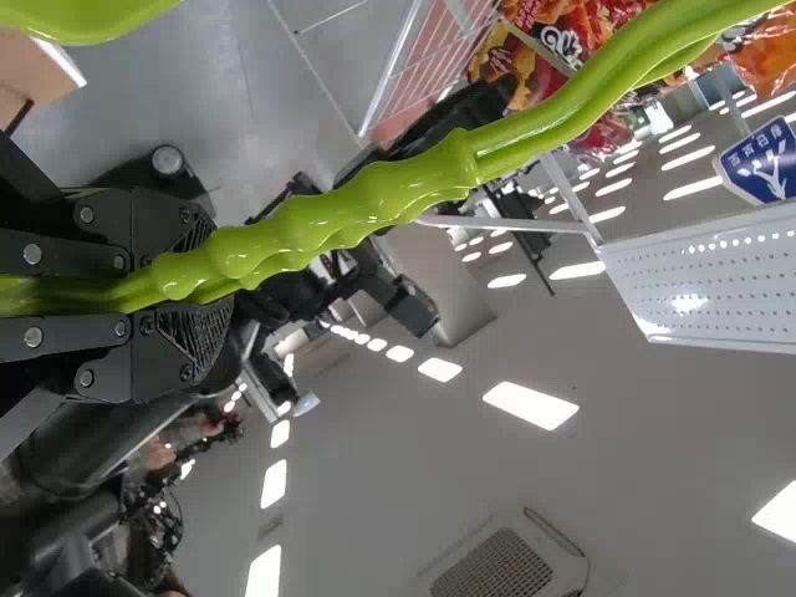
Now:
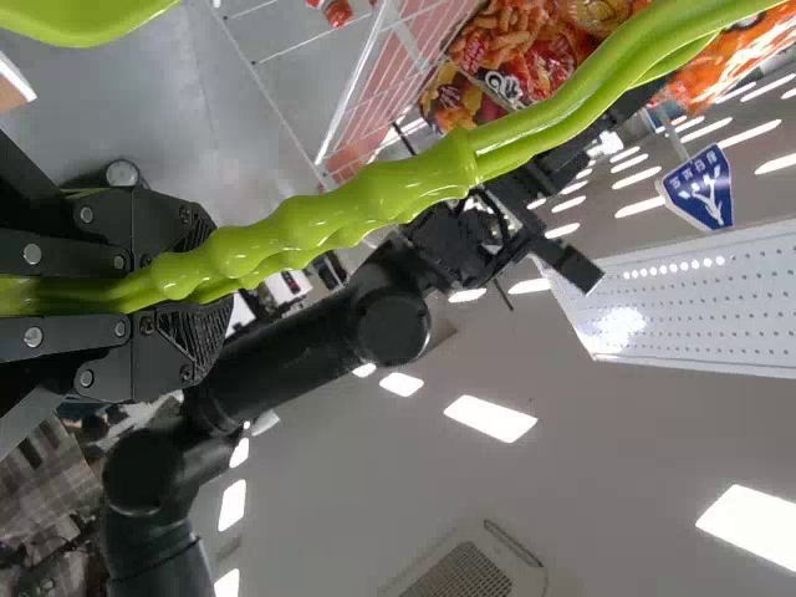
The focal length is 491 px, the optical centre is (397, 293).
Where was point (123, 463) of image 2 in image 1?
moved
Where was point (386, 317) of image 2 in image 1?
moved
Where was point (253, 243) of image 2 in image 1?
moved
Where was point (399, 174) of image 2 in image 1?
moved
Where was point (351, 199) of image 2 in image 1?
moved
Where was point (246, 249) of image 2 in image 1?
moved
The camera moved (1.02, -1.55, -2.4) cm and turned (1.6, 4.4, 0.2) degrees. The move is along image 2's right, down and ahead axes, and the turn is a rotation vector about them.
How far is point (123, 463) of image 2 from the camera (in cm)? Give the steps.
Match in image 1: it moved, so can't triangulate
Depth ≈ 40.4 cm
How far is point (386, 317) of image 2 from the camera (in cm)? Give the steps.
Match in image 1: it moved, so can't triangulate
Depth ≈ 40.7 cm
